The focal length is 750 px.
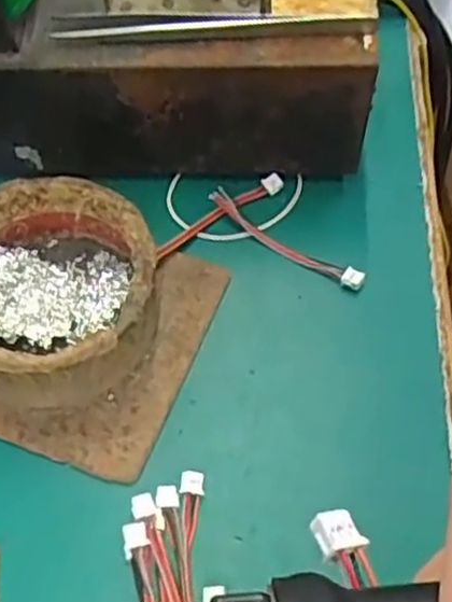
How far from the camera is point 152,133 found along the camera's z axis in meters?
0.32

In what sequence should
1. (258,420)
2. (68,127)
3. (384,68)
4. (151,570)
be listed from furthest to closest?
1. (384,68)
2. (68,127)
3. (258,420)
4. (151,570)

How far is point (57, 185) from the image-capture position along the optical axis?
29.5cm

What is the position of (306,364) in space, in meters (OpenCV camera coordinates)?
(0.032, 0.025, 0.306)

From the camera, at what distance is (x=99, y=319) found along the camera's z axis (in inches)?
11.74

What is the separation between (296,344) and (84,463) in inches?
3.82

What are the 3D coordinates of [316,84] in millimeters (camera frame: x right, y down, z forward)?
(35, -85, 298)

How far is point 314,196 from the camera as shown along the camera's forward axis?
1.146 ft

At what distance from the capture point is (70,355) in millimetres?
261

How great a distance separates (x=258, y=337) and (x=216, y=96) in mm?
99

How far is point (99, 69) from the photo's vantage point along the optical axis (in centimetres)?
29.4

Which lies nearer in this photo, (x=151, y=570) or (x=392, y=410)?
(x=151, y=570)

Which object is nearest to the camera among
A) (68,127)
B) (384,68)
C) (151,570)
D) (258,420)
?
(151,570)

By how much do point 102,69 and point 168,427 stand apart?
14.2 cm

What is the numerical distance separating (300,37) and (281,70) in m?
0.02

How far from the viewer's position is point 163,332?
0.31 meters

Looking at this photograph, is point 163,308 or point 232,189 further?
point 232,189

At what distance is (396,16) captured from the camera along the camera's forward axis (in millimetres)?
400

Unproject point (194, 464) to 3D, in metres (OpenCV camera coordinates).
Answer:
(-0.012, 0.061, 0.282)

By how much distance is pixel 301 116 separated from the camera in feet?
1.03

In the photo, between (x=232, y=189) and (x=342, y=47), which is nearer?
(x=342, y=47)

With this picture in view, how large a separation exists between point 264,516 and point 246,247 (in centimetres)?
11.7

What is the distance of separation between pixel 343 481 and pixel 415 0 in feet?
0.76
